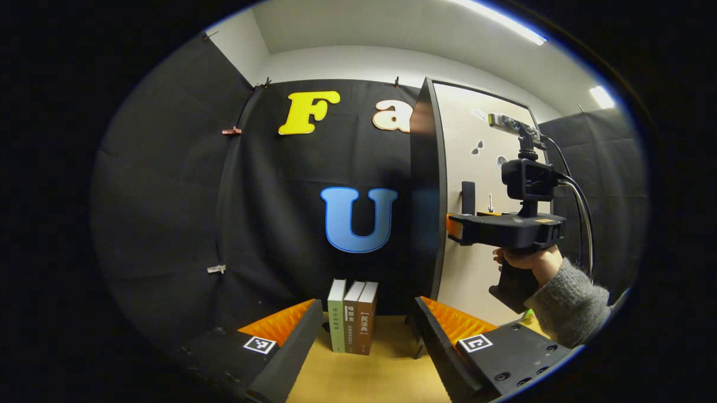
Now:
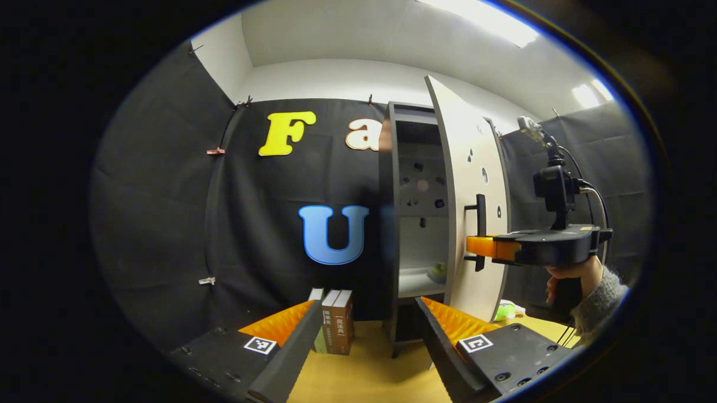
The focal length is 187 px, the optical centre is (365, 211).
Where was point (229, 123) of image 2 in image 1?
[246, 103]
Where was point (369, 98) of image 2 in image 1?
[396, 81]
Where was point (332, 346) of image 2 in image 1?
[352, 345]
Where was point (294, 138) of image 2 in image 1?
[317, 117]
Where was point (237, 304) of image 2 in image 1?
[248, 294]
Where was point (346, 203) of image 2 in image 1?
[373, 185]
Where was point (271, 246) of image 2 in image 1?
[289, 232]
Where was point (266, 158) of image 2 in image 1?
[286, 137]
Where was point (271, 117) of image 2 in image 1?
[292, 97]
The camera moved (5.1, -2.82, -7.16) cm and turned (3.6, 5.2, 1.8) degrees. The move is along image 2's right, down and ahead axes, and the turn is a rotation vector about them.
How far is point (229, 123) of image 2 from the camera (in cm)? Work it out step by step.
In image 1: (246, 103)
Lens distortion: too large to triangulate
Depth by eye ≈ 78.8 cm
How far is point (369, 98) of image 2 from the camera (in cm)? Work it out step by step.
In image 1: (396, 81)
Lens distortion: too large to triangulate
Depth by eye ≈ 107.4 cm
